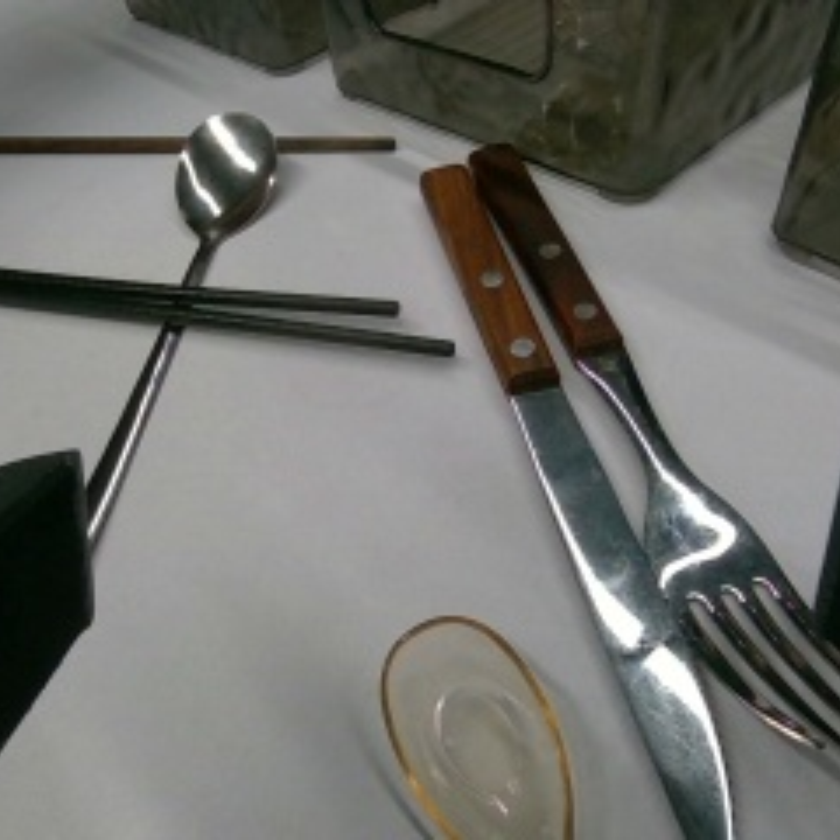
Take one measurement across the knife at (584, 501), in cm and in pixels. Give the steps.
Physical span ~ 1.3 cm
Opposite edges: (553, 516), (610, 490)
Span in the image = sqrt((610 - 553)**2 + (516 - 490)**2) = 63 px
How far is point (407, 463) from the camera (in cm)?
17.7
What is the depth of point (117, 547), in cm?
17.5
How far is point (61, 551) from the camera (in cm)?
8.4
